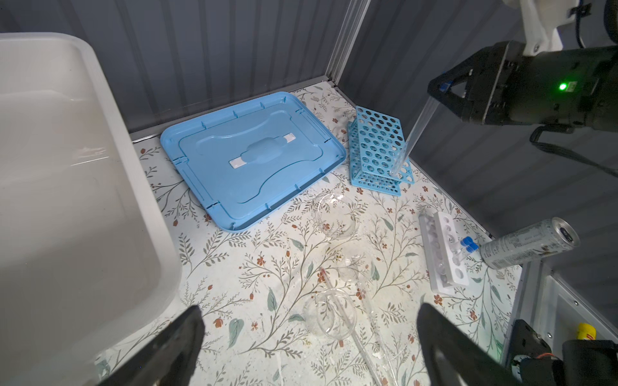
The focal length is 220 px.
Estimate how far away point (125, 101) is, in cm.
38.3
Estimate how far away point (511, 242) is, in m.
0.445
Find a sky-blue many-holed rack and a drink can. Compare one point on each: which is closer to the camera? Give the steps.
Sky-blue many-holed rack: at (374, 147), depth ≈ 50.0 cm
Drink can: at (528, 243), depth ≈ 41.8 cm
Depths: 41.8 < 50.0
Closer to the camera: drink can
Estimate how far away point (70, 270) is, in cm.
27.7
